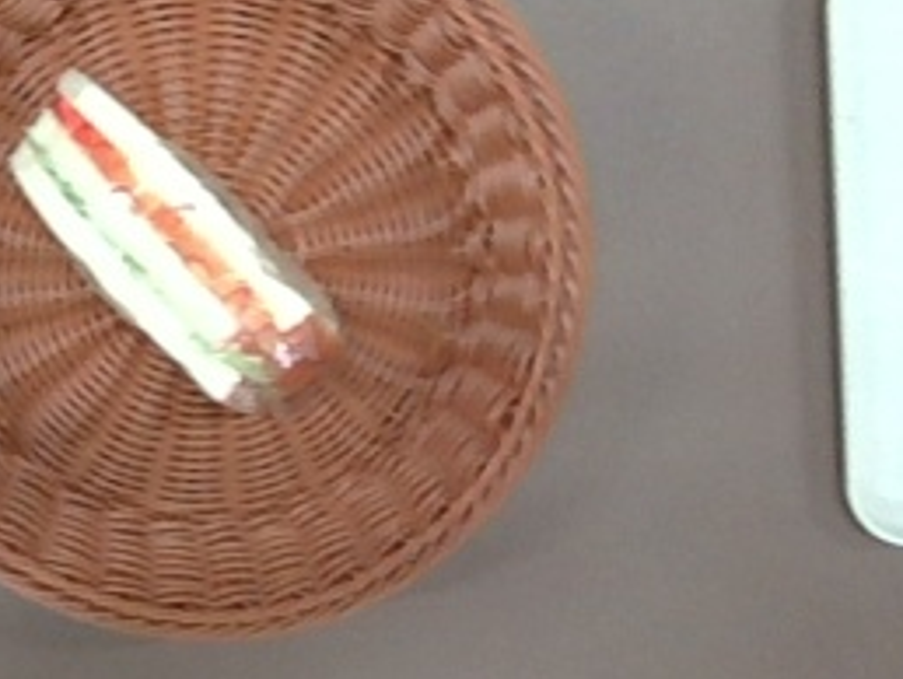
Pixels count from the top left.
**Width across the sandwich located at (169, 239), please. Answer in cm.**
About 5.4 centimeters across.

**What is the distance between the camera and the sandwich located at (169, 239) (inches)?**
It's about 18.5 inches away.

